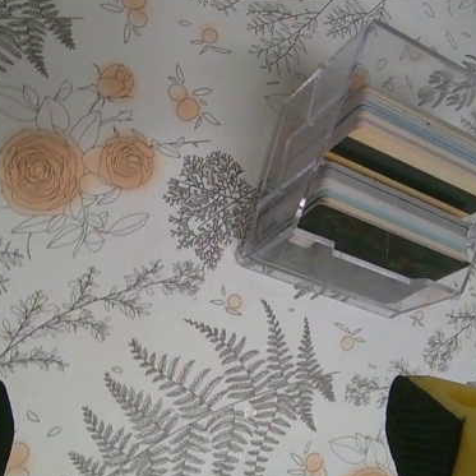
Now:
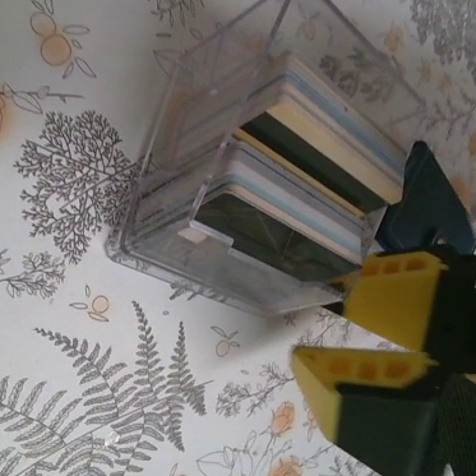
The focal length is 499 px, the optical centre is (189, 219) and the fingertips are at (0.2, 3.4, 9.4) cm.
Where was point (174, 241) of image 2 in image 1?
[287, 247]
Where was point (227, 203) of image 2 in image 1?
[325, 212]
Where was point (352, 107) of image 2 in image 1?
[436, 122]
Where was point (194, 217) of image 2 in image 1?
[297, 226]
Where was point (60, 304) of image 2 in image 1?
[202, 300]
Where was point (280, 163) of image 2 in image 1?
[371, 177]
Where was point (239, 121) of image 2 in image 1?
[329, 146]
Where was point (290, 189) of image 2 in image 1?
[383, 197]
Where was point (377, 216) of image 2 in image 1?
out of view
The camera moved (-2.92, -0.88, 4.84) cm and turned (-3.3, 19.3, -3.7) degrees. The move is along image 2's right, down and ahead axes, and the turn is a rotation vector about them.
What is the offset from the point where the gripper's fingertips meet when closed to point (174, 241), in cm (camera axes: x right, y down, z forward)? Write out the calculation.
Match in image 1: (287, 247)
Lens distortion: small
With the camera's turn undone = (287, 247) rotated by (3.3, -19.3, 3.7) degrees = (116, 219)
Shift in x = 116 − 174 = -58 px
Pixels from centre = 116 − 189 = -73 px
Depth = (focal length × move right − pixels from centre × move ahead) / shift = (499 × (-2.92) − (-73) × 4.84) / (-58) = (-1457.08 − (-353.32)) / (-58) = -1103.76 / (-58) = 19.0 cm
Right of the camera = (x − centre x) × depth / focal length = (174 − 189) × 19.0 / 499 = -0.6 cm
Down from the camera = (y − centre y) × depth / focal length = (241 − 219) × 19.0 / 499 = 0.8 cm
Offset = (right, down, depth) − fingertips = (-0.6, 0.8, 19.0) − (0.2, 3.4, 9.4) = (-0.8, -2.6, 9.6) cm
Between the fingers? no
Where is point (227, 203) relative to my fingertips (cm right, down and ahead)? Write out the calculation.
Match in image 1: (325, 212)
Lens distortion: small
With the camera's turn undone = (325, 212) rotated by (3.3, -19.3, 3.7) degrees = (155, 187)
Shift in x = 155 − 227 = -72 px
Pixels from centre = 155 − 189 = -34 px
Depth = (focal length × move right − pixels from centre × move ahead) / shift = (499 × (-2.92) − (-34) × 4.84) / (-72) = (-1457.08 − (-164.56)) / (-72) = -1292.52 / (-72) = 18.0 cm
Right of the camera = (x − centre x) × depth / focal length = (227 − 189) × 18.0 / 499 = 1.4 cm
Down from the camera = (y − centre y) × depth / focal length = (203 − 219) × 18.0 / 499 = -0.6 cm
Offset = (right, down, depth) − fingertips = (1.4, -0.6, 18.0) − (0.2, 3.4, 9.4) = (1.2, -4.0, 8.6) cm
Between the fingers? no
